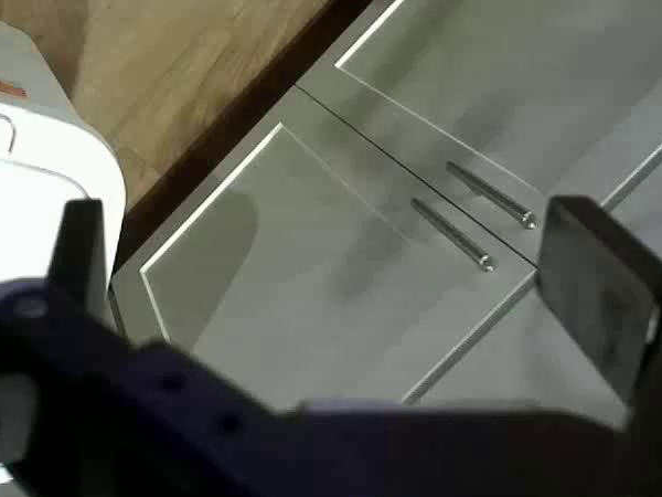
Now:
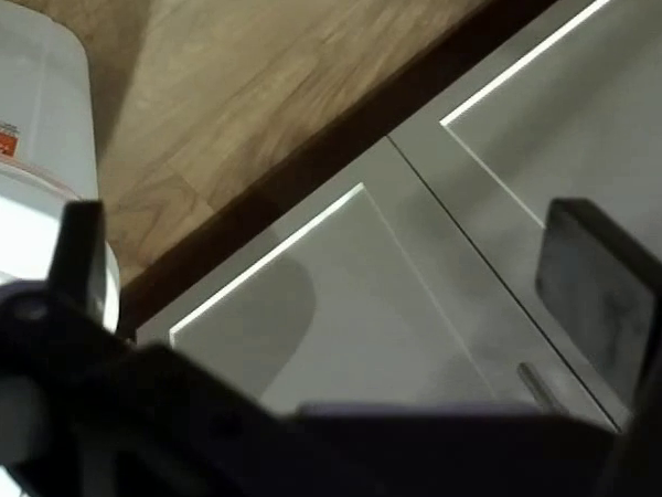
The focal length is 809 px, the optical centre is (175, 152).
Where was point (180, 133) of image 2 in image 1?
[125, 110]
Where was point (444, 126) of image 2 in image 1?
[338, 67]
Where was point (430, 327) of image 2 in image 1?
[350, 204]
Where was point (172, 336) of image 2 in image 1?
[144, 275]
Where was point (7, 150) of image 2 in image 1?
[21, 95]
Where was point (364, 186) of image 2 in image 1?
[283, 124]
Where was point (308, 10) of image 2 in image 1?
out of view
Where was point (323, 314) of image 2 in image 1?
[267, 220]
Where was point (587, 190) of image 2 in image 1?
[447, 85]
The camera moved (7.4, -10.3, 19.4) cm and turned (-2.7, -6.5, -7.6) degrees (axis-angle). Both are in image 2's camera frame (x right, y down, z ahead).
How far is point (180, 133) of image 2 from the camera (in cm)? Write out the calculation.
In image 1: (125, 110)
Lens distortion: small
Without the rotation = (125, 110) rotated by (2.7, 6.5, 7.6) degrees = (225, 72)
Parallax in y = 72 − 133 = -61 px
Pixels from centre = 72 − 152 = -80 px
Depth = (focal length × move down − pixels from centre × move ahead) / parallax = (809 × (-10.3) − (-80) × 19.4) / (-61) = (-8332.7 − (-1552)) / (-61) = -6780.7 / (-61) = 111.2 cm
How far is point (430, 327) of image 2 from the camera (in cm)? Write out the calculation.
In image 1: (350, 204)
Lens distortion: small
Without the rotation = (350, 204) rotated by (2.7, 6.5, 7.6) degrees = (442, 196)
Parallax in y = 196 − 327 = -131 px
Pixels from centre = 196 − 152 = 44 px
Depth = (focal length × move down − pixels from centre × move ahead) / parallax = (809 × (-10.3) − 44 × 19.4) / (-131) = (-8332.7 − 853.6) / (-131) = -9186.3 / (-131) = 70.1 cm
